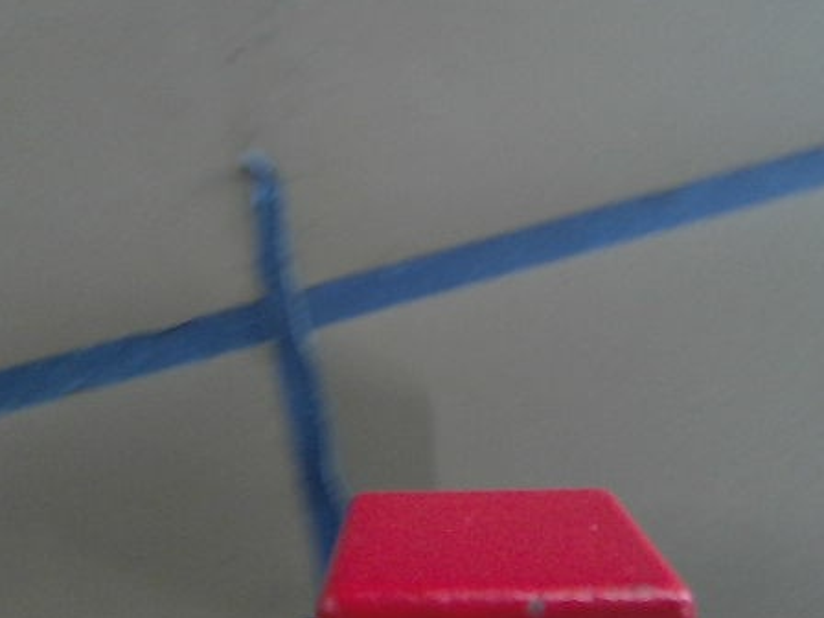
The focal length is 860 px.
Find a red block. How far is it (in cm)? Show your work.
Position in the image: (433, 567)
Edge pixels: (331, 565), (668, 565)
Span in pixels = 668 - 331 = 337 px
Real span ≈ 5.0 cm
Depth = focal length * real span / span in pixels = 860 * 5.0 / 337 = 12.8 cm
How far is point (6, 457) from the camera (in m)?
0.193
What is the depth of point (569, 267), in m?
0.206
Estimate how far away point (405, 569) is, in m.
0.124
